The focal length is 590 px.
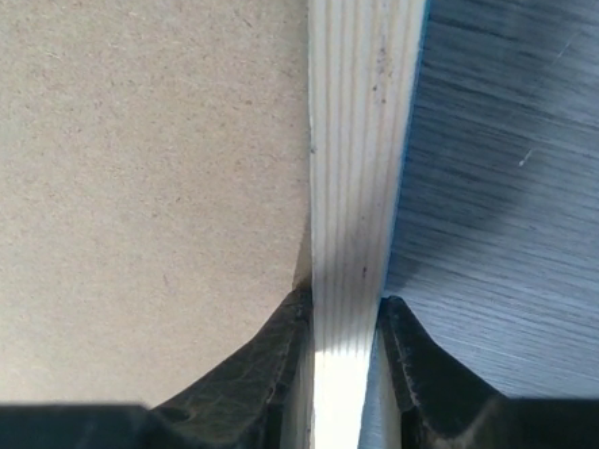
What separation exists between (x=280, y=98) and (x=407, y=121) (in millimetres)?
25

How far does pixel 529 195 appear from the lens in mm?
116

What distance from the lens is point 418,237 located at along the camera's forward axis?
13.4 cm

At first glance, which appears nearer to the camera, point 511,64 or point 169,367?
point 511,64

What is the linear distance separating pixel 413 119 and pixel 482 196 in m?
0.02

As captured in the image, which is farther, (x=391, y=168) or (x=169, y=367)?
(x=169, y=367)

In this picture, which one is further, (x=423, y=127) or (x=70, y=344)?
(x=70, y=344)

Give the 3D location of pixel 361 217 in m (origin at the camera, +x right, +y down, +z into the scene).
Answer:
(0.012, -0.001, 0.113)

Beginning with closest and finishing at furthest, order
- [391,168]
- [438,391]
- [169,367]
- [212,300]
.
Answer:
[438,391] → [391,168] → [212,300] → [169,367]

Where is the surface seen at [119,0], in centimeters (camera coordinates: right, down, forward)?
(-2.9, -3.7, 9.9)

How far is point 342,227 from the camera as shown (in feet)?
0.38

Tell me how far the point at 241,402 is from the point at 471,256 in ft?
0.25

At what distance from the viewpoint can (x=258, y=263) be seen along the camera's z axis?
0.15m

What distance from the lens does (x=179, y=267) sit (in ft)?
0.52

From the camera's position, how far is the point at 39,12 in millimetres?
107

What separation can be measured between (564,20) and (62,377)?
224 mm

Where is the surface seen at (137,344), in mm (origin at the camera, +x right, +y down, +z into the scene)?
(-53, 40, 200)

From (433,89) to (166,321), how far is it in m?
0.12

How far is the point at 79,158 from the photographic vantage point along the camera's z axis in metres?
0.14

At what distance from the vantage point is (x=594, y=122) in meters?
0.10

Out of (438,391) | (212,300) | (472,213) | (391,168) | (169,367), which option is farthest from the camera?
(169,367)

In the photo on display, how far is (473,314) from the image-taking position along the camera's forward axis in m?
0.15

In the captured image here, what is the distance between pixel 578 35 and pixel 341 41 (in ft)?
0.12
